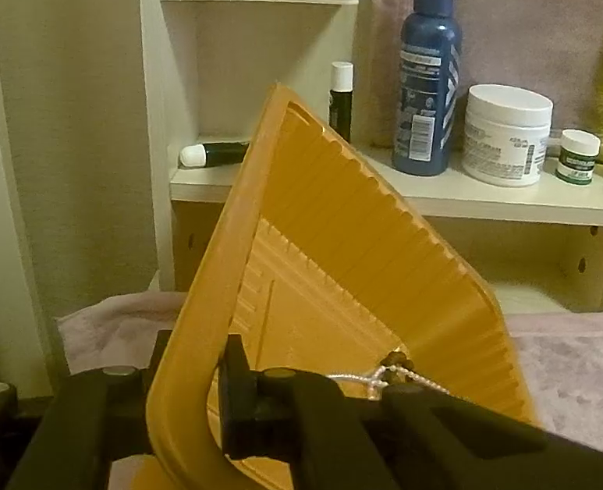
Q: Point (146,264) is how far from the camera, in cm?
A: 50.9 centimeters or so.
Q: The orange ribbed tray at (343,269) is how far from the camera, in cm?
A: 34.2 centimeters or so.
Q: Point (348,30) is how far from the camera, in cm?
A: 39.5 centimeters or so.
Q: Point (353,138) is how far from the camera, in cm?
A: 41.5 centimeters or so.
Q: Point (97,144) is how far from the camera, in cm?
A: 45.0 centimeters or so.
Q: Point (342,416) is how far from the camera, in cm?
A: 8.6 centimeters or so.
